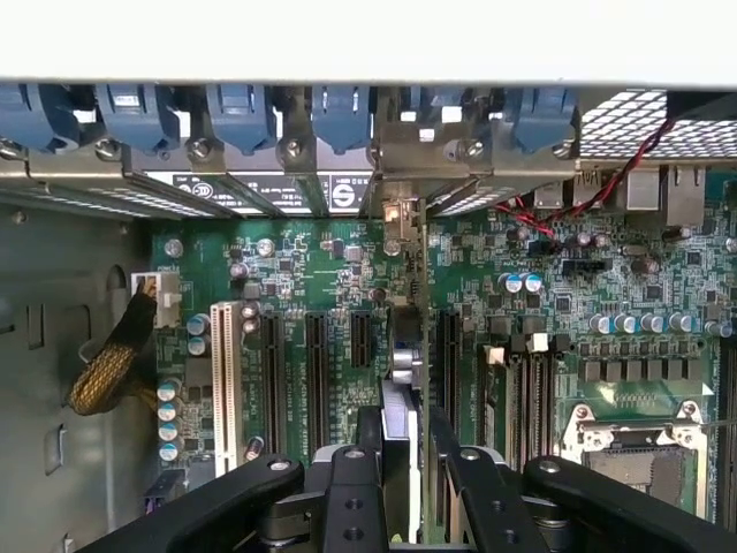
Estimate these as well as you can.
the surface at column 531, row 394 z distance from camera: 21.7 centimetres
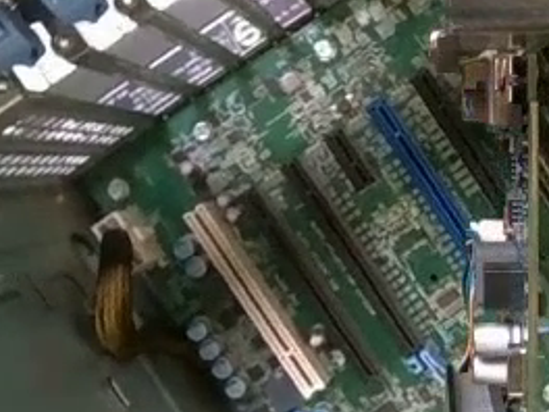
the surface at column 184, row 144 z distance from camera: 34.0 centimetres
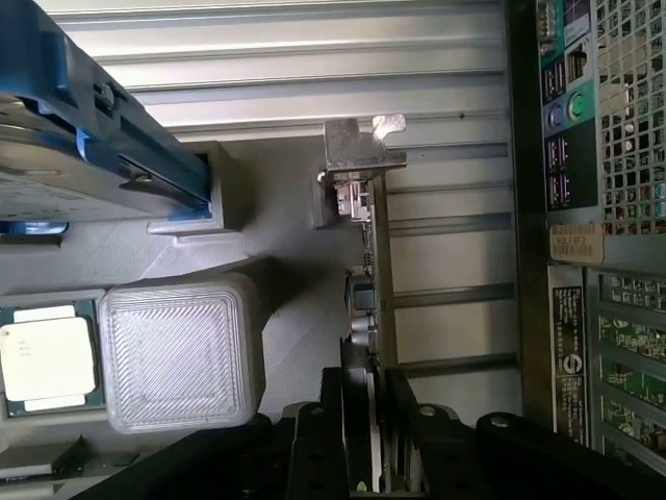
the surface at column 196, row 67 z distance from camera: 21.5 centimetres
